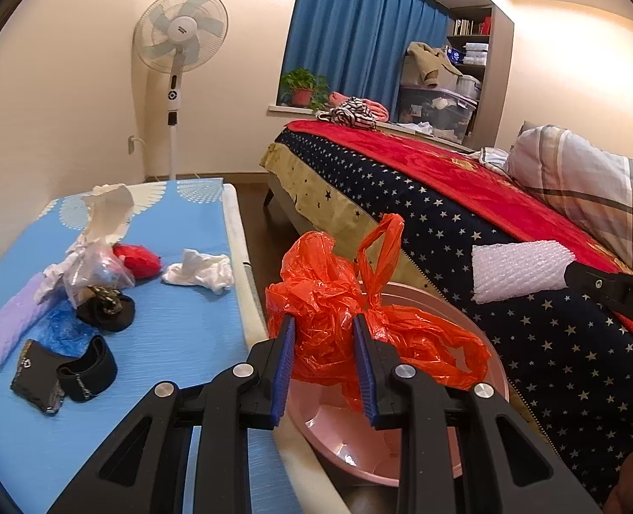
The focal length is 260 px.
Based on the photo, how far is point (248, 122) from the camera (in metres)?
1.378

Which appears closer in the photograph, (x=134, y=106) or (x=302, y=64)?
(x=134, y=106)

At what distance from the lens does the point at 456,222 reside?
1.003ft

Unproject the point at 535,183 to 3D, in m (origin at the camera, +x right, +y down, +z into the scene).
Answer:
(0.649, -0.220, 0.562)

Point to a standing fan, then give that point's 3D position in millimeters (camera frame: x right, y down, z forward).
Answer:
[178,61], at (-661, -912, 859)

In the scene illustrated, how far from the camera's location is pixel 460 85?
1.881 metres

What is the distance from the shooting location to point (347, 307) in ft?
0.401

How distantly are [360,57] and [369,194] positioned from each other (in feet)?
7.142

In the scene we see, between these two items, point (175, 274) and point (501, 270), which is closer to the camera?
point (501, 270)

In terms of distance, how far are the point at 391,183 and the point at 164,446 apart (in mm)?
441

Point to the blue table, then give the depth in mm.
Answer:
(188, 331), 216 mm

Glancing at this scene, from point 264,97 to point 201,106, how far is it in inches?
14.74

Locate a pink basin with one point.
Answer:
(361,440)

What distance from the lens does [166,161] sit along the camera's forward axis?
129.4 cm

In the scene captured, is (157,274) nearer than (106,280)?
No

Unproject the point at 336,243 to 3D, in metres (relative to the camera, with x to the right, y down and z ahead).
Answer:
(0.044, -0.030, 0.573)

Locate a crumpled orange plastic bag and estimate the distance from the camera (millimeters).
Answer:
(325, 293), 126 millimeters

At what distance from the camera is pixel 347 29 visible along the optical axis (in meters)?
1.665

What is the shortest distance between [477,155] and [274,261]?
1.236 meters

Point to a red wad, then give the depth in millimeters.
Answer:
(139, 258), 250 millimeters

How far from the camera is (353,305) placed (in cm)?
12.4

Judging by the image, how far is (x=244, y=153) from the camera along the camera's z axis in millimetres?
1475

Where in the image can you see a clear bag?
(94, 267)
